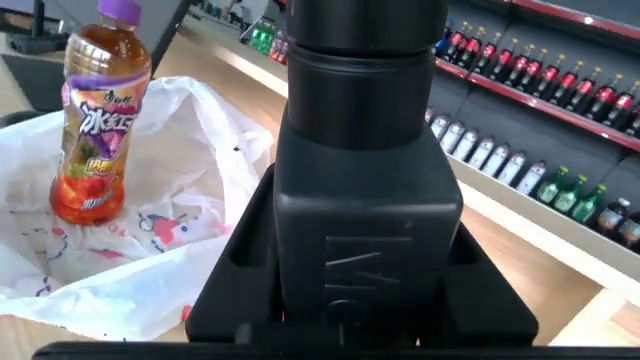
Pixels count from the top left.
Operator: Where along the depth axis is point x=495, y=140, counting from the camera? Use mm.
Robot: Around 1734 mm.
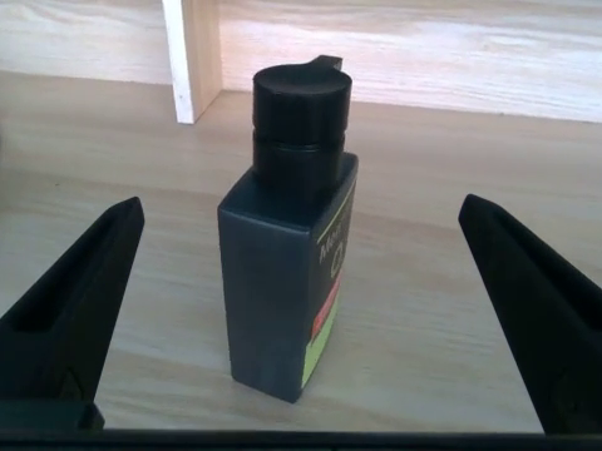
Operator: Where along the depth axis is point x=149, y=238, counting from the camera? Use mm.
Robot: Around 265 mm.
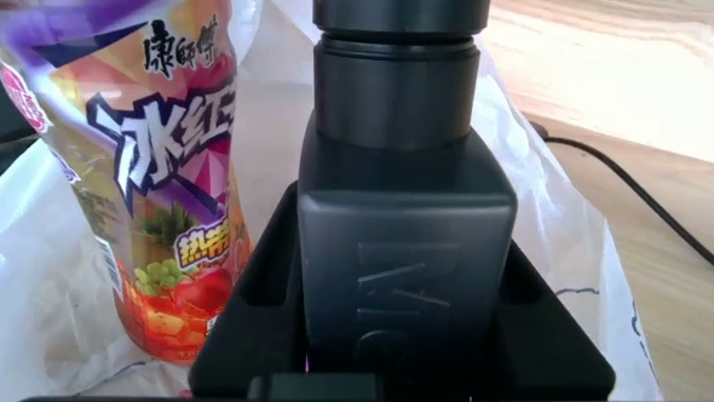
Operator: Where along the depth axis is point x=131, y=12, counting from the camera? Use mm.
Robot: Around 84 mm.
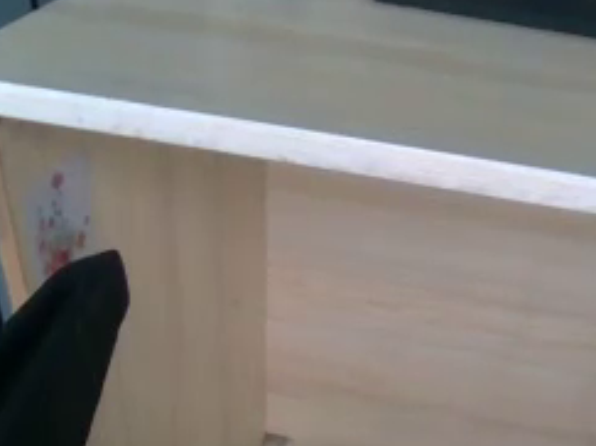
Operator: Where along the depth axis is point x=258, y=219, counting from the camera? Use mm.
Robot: Around 893 mm.
